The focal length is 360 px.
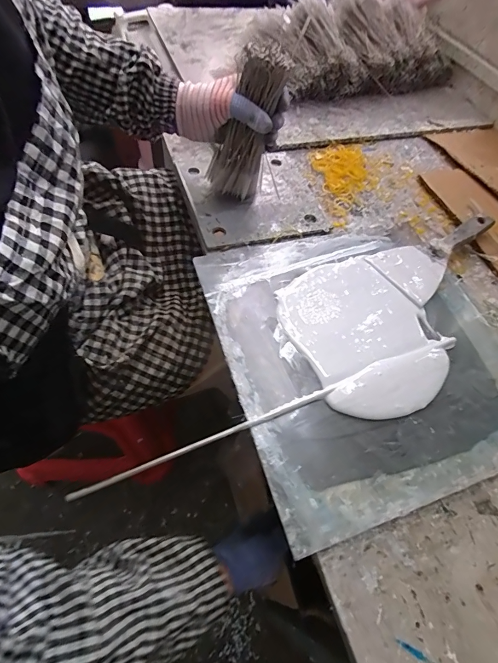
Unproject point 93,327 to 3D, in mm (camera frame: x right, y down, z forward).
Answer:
(-200, -5, 465)

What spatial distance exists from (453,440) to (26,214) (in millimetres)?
445

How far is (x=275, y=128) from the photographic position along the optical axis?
457 mm

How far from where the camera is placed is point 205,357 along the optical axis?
53.8cm

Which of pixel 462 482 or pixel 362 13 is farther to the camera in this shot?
pixel 362 13

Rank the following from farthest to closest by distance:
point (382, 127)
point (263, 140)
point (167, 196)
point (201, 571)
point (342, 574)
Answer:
1. point (382, 127)
2. point (167, 196)
3. point (263, 140)
4. point (201, 571)
5. point (342, 574)

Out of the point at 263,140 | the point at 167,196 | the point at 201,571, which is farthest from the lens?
the point at 167,196

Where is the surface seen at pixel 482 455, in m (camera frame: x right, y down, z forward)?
(0.241, 0.128, 0.374)

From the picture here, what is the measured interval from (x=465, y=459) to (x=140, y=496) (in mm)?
800

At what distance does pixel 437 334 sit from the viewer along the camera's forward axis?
0.448 m

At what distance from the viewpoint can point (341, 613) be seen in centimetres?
29.5

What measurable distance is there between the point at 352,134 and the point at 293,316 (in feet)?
1.378

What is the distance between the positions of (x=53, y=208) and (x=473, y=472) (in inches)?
17.96

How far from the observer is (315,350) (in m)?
0.418

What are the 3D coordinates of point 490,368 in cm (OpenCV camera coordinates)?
(28.8, 4.4, 43.1)

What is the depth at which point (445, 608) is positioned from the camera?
0.303 metres

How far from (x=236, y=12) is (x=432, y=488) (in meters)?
1.062

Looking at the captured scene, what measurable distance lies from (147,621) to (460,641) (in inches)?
10.70

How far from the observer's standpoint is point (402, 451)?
36.9 cm

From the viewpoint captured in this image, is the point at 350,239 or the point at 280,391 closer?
the point at 280,391

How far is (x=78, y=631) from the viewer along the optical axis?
0.300 m

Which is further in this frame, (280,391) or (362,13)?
(362,13)

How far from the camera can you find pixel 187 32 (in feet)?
2.567
